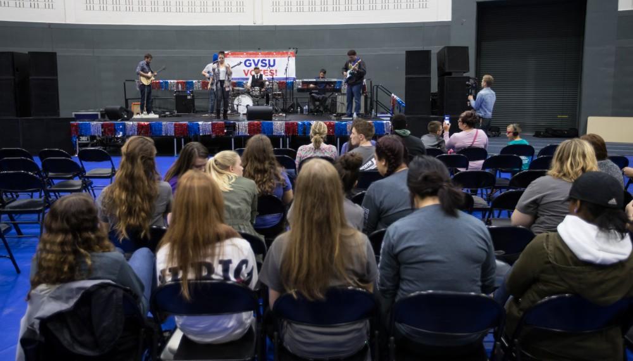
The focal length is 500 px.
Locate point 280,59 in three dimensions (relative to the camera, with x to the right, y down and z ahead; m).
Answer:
(-1.14, -3.85, 15.88)

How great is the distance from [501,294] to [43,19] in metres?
17.2

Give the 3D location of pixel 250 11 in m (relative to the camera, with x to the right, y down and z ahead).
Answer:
(-2.20, -5.66, 16.75)

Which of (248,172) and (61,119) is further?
(61,119)

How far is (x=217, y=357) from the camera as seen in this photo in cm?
227

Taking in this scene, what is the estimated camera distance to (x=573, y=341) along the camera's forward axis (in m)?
2.17

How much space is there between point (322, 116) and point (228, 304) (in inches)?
448

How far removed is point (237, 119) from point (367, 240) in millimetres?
10519

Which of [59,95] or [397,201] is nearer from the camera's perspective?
[397,201]

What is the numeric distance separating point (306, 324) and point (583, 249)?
1185 mm

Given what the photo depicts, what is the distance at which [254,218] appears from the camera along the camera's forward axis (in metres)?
3.57

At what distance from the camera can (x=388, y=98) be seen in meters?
17.0

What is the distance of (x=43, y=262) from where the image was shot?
208 cm

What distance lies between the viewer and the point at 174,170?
158 inches

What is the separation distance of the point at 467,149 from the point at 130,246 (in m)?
4.56

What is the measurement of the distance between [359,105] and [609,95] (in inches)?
319

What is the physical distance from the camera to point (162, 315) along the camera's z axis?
8.00 feet

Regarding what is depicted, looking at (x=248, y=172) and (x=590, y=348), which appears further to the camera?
(x=248, y=172)

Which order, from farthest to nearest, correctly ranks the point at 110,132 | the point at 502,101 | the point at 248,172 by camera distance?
1. the point at 502,101
2. the point at 110,132
3. the point at 248,172

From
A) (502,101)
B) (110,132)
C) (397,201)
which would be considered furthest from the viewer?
(502,101)

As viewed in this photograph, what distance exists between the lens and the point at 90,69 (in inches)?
650

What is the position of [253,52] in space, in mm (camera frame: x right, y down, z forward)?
(-2038, -4147, 16156)

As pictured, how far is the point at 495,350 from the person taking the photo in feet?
7.23
